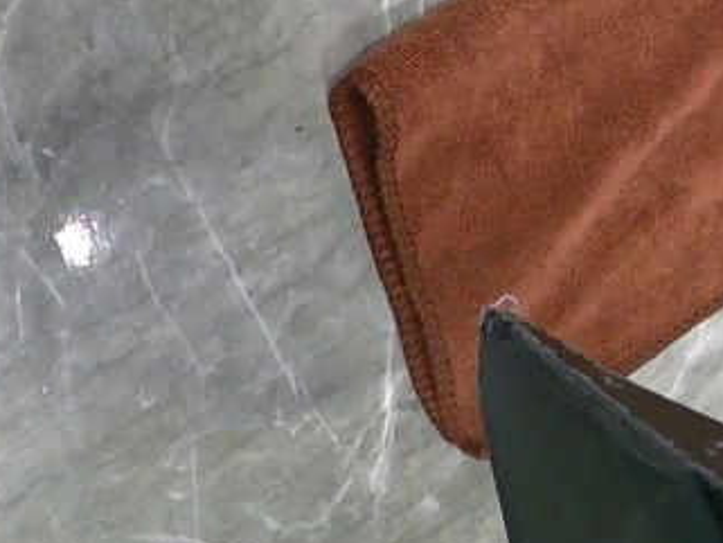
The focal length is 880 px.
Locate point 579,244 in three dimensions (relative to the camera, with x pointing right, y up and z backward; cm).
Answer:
(7.1, 0.9, -29.9)

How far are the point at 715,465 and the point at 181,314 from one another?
188 mm

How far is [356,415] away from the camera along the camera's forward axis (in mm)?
292

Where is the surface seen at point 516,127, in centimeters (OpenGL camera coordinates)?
(4.7, 4.5, -27.6)

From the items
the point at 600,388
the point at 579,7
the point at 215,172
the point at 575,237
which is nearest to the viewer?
the point at 600,388

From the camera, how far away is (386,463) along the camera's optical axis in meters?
0.303

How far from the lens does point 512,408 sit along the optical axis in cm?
13.3

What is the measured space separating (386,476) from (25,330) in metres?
0.132

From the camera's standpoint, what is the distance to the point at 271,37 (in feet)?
0.793

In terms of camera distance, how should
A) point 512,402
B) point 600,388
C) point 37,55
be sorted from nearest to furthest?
point 600,388
point 512,402
point 37,55

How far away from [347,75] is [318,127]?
1.9 centimetres

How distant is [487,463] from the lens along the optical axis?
1.053 feet

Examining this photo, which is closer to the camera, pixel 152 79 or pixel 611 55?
pixel 152 79

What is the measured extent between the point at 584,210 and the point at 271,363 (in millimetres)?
113

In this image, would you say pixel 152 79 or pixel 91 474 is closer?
pixel 152 79

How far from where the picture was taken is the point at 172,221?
24.6cm

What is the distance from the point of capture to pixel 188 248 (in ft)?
0.823

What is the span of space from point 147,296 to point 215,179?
0.128 feet

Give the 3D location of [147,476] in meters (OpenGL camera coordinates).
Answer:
(-0.066, -0.063, -0.268)

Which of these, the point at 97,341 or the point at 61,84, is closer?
the point at 61,84

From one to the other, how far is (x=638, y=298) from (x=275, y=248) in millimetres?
133

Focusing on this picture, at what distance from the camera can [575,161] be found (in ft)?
0.946

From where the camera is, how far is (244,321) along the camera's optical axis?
26.5 centimetres
